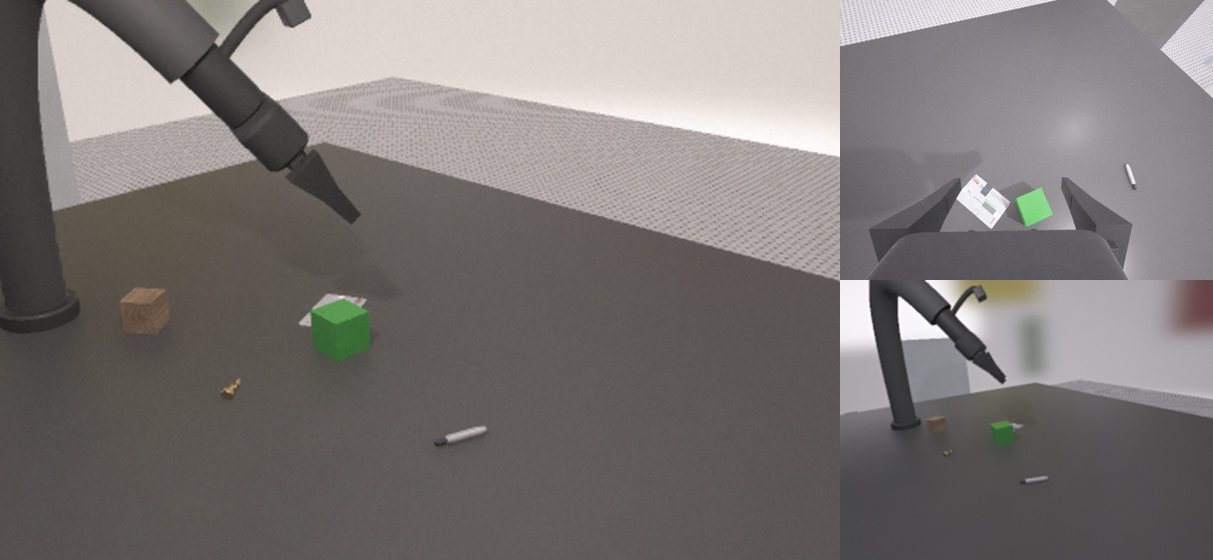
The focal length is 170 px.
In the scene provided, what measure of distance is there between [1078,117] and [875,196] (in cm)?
42.9

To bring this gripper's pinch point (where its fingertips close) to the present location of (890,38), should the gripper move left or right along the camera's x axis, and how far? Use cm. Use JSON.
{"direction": "left", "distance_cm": 34.4}

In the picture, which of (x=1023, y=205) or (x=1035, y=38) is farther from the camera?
(x=1035, y=38)

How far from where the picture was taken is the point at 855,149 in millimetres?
332

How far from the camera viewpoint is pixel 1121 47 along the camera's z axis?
20.69 inches

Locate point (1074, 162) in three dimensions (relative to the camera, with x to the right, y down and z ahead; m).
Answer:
(0.101, 0.046, 0.361)

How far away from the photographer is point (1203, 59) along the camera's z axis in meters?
1.968

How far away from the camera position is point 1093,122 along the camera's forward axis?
405mm

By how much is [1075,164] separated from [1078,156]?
19mm

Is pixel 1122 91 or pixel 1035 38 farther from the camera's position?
pixel 1035 38

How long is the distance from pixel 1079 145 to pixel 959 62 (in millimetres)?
365

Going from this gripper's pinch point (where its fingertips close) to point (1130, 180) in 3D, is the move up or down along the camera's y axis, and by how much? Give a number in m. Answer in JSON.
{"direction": "down", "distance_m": 0.037}

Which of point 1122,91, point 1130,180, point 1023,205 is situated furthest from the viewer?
point 1122,91

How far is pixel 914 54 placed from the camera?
442 mm

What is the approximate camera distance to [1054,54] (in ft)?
1.597

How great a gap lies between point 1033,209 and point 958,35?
496mm

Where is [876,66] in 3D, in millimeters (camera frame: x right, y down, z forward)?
(-362, -176, 416)

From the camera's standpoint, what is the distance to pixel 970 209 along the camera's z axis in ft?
1.004

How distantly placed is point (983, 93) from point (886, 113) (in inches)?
8.23

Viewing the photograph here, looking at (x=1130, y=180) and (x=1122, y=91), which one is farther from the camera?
(x=1122, y=91)

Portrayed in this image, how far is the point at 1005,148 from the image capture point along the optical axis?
0.359 metres

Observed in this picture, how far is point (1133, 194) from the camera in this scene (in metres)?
0.344

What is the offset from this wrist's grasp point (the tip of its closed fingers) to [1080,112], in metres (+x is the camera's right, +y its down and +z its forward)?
(0.145, -0.113, 0.229)

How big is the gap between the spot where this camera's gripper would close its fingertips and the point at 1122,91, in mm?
418

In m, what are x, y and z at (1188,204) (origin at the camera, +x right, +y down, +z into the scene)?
(0.325, 0.129, 0.345)

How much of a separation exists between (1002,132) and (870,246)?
28.8 cm

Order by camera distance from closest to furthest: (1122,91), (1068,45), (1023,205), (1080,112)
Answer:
1. (1023,205)
2. (1080,112)
3. (1122,91)
4. (1068,45)
